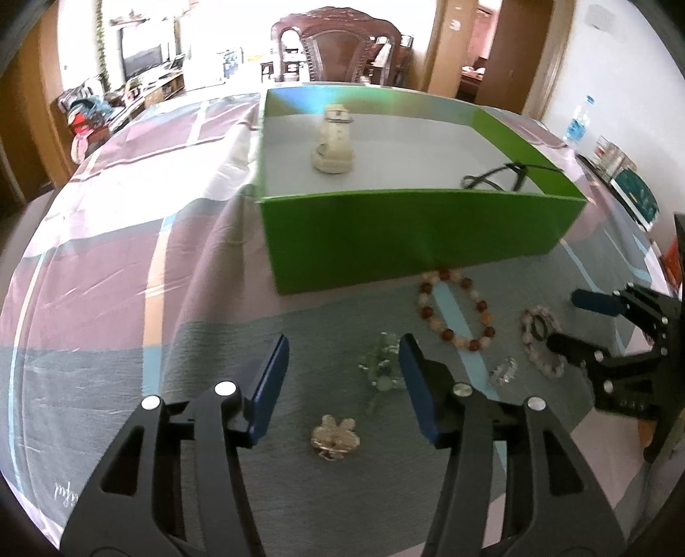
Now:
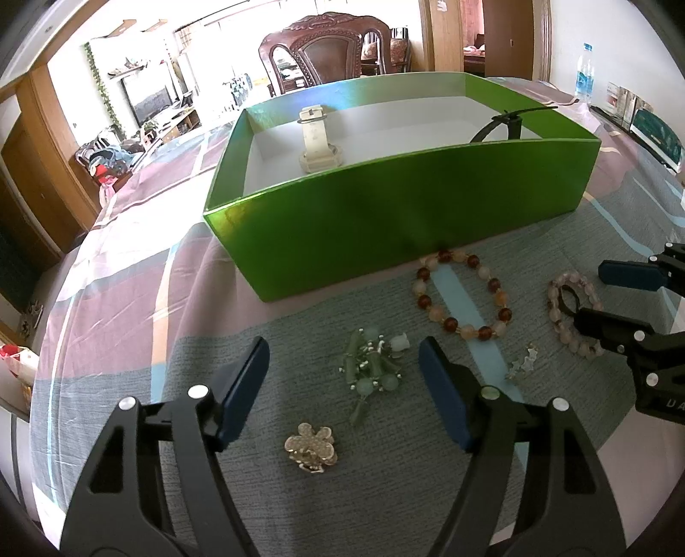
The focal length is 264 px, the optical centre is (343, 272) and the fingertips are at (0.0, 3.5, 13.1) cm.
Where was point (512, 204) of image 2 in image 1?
[502, 241]
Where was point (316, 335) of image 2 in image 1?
[333, 333]
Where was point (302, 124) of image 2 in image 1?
[328, 123]
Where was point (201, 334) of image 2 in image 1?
[208, 320]
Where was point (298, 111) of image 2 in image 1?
[321, 106]
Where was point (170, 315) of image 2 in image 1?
[166, 294]
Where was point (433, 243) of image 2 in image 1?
[434, 262]
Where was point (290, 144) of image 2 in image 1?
[302, 134]
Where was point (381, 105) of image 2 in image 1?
[395, 118]
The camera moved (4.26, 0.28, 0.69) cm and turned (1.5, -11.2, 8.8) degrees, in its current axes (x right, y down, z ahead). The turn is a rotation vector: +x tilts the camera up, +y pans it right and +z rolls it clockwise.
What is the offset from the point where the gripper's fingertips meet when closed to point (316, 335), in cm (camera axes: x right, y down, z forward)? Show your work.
In image 1: (333, 333)
Lens distortion: small
Corrected for the turn = (333, 333) rotated by (-1.5, 11.2, -8.8) degrees = (395, 338)
Parallax in x = 395 - 316 = 79 px
Pixels from centre = 395 - 343 = 52 px
Depth = (focal length × move right - pixels from centre × move ahead) / parallax = (264 × 4.26 - 52 × 0.69) / 79 = (1124.64 - 35.88) / 79 = 1088.76 / 79 = 13.8 cm
Right of the camera = (x - centre x) × depth / focal length = (316 - 343) × 13.8 / 264 = -1.4 cm
Down from the camera = (y - centre y) × depth / focal length = (335 - 272) × 13.8 / 264 = 3.3 cm
From the fingertips = (right, down, depth) - fingertips = (-1.4, 3.3, 13.8) - (0.0, 3.5, 13.1) = (-1.4, -0.2, 0.7) cm
Would closing now pinch that exact spot? maybe
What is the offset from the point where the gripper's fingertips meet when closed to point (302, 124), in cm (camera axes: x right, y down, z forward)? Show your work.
In image 1: (328, 123)
Lens distortion: significant, but it mostly cancels in the depth
Corrected for the turn = (328, 123) rotated by (-1.5, 11.2, -8.8) degrees = (358, 132)
Parallax in x = 358 - 302 = 56 px
Pixels from centre = 358 - 343 = 15 px
Depth = (focal length × move right - pixels from centre × move ahead) / parallax = (264 × 4.26 - 15 × 0.69) / 56 = (1124.64 - 10.35) / 56 = 1114.29 / 56 = 19.9 cm
Right of the camera ≈ -3.4 cm
Down from the camera ≈ -12.6 cm
From the fingertips = (right, down, depth) - fingertips = (-3.4, -12.6, 19.9) - (0.0, 3.5, 13.1) = (-3.4, -16.1, 6.8) cm
Would closing now pinch that exact spot? no
